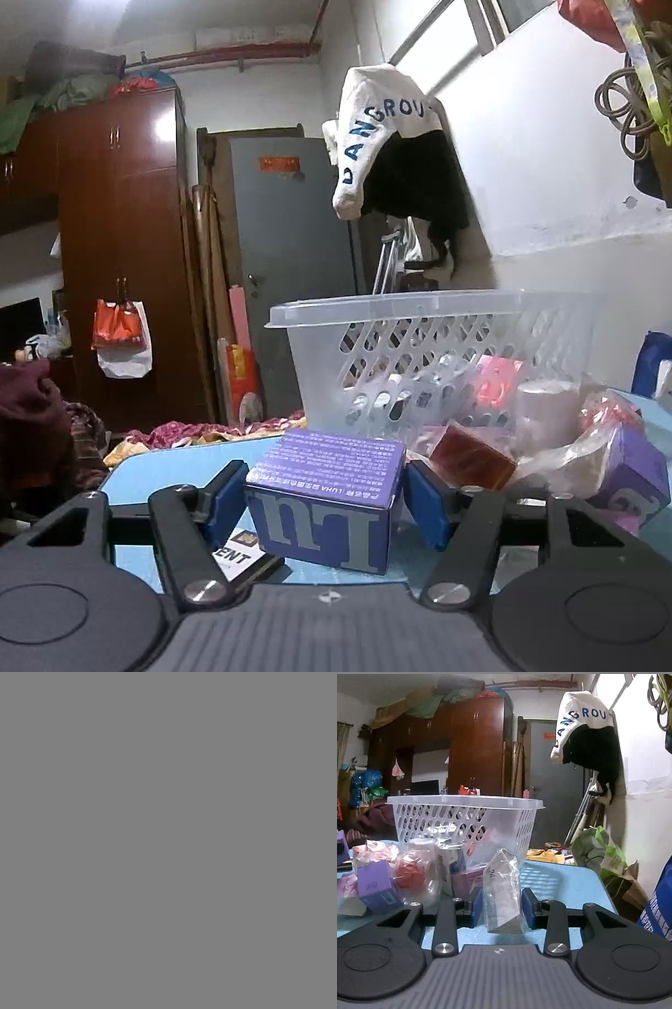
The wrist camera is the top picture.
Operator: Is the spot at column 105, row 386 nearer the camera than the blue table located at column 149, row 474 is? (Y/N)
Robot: N
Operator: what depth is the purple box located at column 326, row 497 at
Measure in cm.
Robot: It's roughly 12.0 cm from the lens.
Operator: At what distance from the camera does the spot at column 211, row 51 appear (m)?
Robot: It's roughly 2.505 m from the lens.
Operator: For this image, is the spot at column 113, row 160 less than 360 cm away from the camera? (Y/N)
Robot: Y
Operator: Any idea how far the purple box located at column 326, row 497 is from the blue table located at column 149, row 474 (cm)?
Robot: Estimated: 26.3 cm.
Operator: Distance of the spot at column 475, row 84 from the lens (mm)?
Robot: 1157 mm, roughly.
